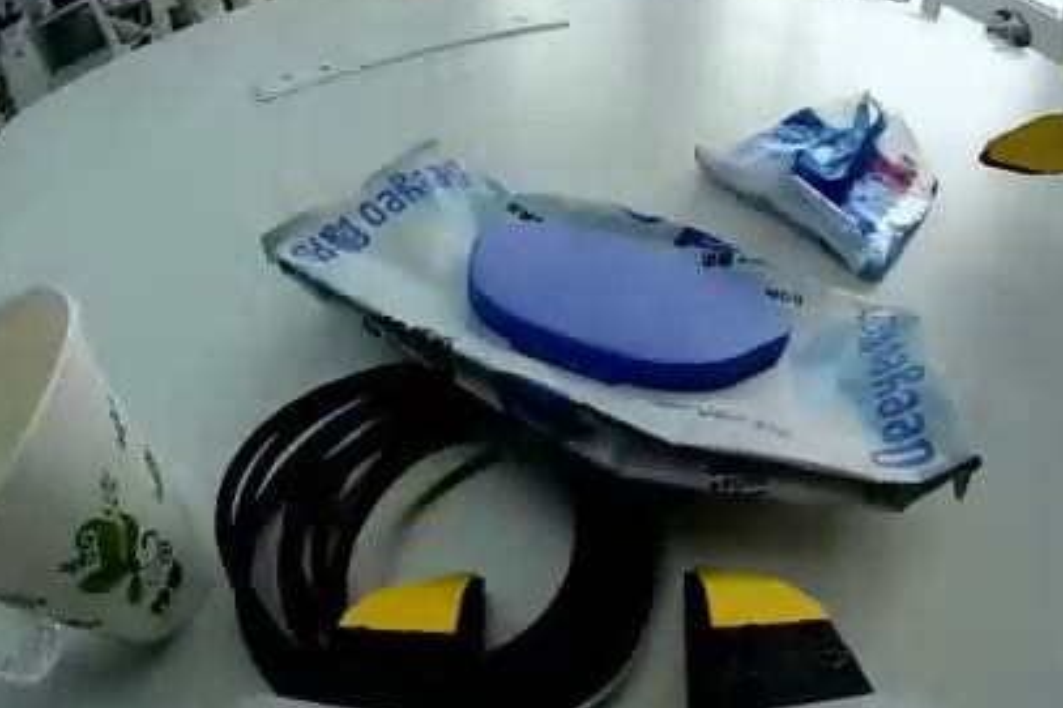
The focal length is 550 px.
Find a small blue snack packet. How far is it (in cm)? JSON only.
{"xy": [821, 178], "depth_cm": 23.0}
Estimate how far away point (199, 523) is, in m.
0.130
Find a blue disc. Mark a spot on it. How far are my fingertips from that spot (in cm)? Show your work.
Where the fingertips would meet: at (572, 543), depth ≈ 12.4 cm
Blue disc: at (625, 299), depth ≈ 16.5 cm
Forward = object depth - fingertip depth = 16.5 - 12.4 = 4.1 cm
Right of the fingertips ≈ 1.5 cm
Down from the fingertips ≈ -6.0 cm
Total distance = √(forward² + right² + down²) = √(4.1² + 1.5² + (-6.0)²) = 7.4 cm
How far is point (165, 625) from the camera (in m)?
0.100
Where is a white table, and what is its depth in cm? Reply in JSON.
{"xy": [207, 210], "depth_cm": 24.4}
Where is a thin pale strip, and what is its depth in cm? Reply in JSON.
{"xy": [406, 58], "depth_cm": 39.7}
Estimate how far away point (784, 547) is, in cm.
13.8
